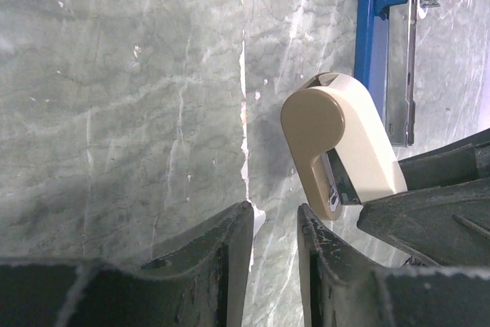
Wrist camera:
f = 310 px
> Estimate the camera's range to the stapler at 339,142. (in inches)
Somewhere near 4.6 in.
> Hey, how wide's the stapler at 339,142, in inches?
About 1.5 in across.
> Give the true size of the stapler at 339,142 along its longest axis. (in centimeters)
Around 5.5 cm, longest side.
